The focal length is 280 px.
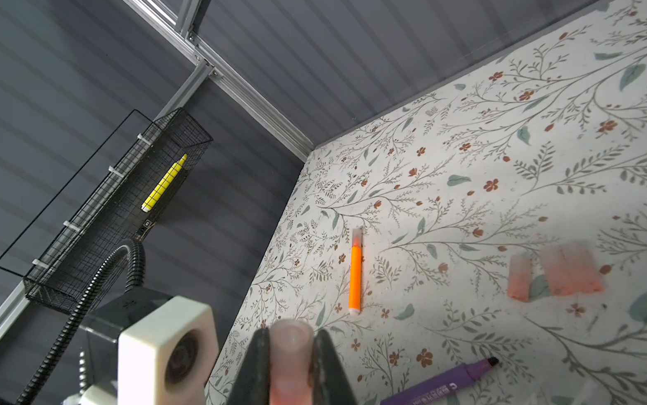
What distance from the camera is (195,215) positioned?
0.65 meters

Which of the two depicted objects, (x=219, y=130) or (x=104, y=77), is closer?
(x=104, y=77)

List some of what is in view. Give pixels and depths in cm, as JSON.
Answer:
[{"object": "single cap", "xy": [519, 278], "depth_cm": 27.9}, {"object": "purple pen", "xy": [439, 388], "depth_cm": 27.5}]

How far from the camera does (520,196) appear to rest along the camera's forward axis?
32.6cm

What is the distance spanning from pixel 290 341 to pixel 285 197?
0.75m

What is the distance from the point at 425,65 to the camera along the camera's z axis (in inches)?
22.29

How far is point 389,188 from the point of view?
48.8 centimetres

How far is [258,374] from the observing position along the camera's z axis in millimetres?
69

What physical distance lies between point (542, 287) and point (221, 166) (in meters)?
0.66

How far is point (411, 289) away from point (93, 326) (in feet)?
1.07

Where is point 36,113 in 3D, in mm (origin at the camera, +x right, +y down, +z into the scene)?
(-567, -164, 478)

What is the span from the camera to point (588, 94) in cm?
33.4

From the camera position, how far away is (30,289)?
0.43 meters

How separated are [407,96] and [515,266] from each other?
447 mm

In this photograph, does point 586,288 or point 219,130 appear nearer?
point 586,288

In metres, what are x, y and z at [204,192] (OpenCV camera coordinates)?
(-0.304, -0.024, 0.673)

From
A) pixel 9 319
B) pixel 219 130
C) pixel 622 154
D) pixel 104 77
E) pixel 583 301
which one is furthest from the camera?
pixel 219 130

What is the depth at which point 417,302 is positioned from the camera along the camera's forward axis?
0.34m
